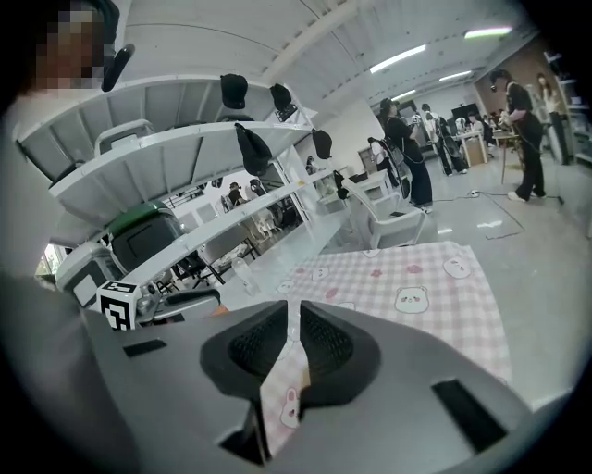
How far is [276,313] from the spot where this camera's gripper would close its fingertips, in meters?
0.02

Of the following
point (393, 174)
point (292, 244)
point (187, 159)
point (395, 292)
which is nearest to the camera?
point (395, 292)

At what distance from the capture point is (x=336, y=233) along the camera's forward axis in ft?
3.30

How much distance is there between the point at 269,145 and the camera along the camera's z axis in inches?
41.59

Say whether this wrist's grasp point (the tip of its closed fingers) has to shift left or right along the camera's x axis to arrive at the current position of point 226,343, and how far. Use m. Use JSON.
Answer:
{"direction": "left", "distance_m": 0.026}

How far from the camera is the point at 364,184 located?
1.30 metres

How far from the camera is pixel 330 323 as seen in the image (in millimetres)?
73

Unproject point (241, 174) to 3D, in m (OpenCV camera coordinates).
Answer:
(-1.633, -1.719, 3.740)

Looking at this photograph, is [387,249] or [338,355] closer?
[338,355]

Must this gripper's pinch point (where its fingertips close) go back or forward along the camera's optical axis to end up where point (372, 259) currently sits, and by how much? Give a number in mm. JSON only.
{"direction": "forward", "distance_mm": 349}

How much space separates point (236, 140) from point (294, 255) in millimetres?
801

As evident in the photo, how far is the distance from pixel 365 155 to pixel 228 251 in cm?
482.3

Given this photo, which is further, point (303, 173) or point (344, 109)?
point (344, 109)

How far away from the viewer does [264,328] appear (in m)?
0.08

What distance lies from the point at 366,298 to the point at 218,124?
2.955 ft

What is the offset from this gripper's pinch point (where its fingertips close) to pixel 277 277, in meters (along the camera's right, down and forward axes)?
(-0.101, 0.178, 0.600)

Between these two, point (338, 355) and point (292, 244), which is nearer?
point (338, 355)

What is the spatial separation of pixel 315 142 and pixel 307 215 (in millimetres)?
867

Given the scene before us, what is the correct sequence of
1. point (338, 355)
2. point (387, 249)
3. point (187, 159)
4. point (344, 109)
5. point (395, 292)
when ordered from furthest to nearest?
point (344, 109)
point (187, 159)
point (387, 249)
point (395, 292)
point (338, 355)

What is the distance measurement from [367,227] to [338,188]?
0.43 metres

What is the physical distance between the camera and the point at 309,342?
0.295ft

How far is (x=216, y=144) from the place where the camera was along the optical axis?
0.63 m

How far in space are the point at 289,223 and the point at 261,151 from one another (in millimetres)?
1549

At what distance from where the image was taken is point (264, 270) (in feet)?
2.85

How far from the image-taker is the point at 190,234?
39.7cm

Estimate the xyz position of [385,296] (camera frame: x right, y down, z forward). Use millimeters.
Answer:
(226, 164, 307)

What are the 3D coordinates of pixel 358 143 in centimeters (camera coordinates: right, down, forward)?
(197.1, -292.7, 384.6)
